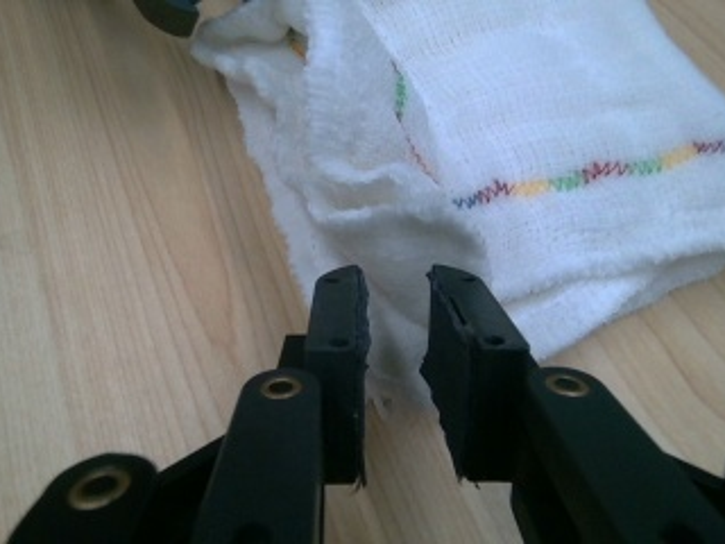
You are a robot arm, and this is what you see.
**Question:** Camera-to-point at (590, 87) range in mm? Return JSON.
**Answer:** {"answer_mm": 137}

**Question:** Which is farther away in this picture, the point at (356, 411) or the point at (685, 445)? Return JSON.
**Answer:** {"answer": "point at (685, 445)"}

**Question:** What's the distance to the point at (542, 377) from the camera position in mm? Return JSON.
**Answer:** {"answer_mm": 69}

